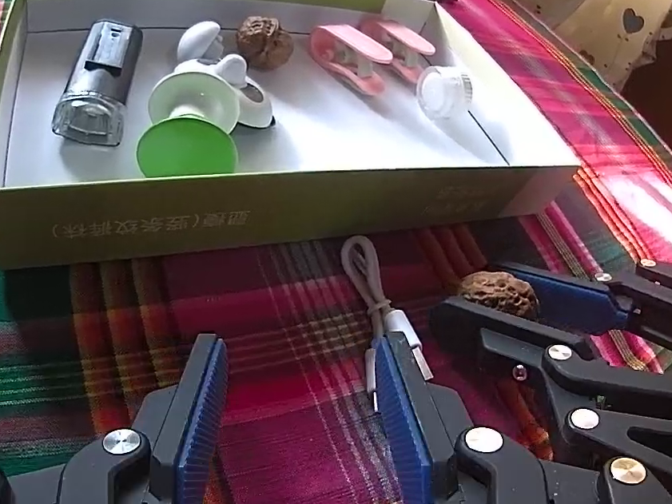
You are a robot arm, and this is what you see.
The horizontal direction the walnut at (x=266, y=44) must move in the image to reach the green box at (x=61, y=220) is left.
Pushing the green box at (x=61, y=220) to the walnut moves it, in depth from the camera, farther
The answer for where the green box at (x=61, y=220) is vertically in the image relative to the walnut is down.
